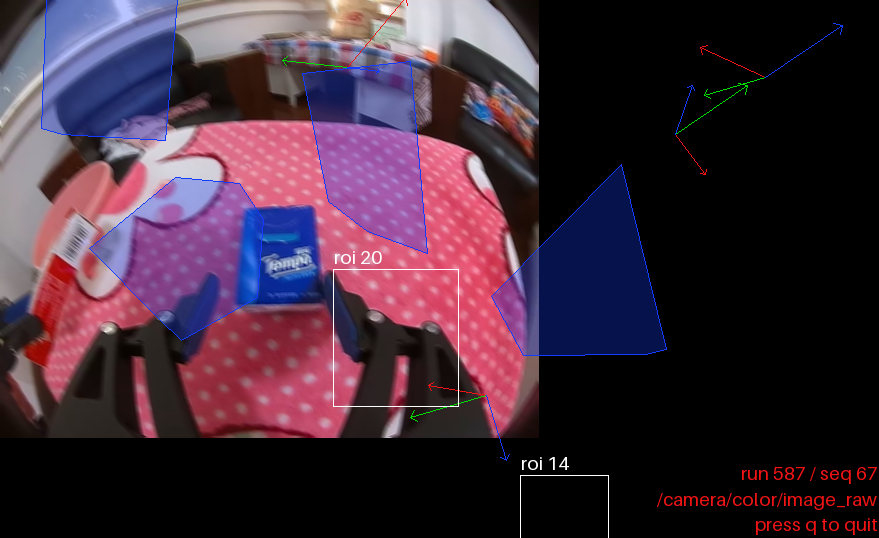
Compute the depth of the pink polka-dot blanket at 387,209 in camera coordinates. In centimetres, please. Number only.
17.1
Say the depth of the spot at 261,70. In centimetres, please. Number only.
64.2
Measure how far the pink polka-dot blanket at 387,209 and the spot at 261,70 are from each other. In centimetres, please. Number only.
75.3
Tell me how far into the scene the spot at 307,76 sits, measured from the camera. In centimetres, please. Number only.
131.1
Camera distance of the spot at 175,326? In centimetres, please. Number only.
7.0
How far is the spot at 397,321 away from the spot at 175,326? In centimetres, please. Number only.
14.0
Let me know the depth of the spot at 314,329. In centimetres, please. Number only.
12.5
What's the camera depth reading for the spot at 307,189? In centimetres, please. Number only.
19.7
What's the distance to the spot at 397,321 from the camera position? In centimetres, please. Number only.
11.6
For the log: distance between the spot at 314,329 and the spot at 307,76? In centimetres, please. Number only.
170.9
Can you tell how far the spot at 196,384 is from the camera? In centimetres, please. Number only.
10.7
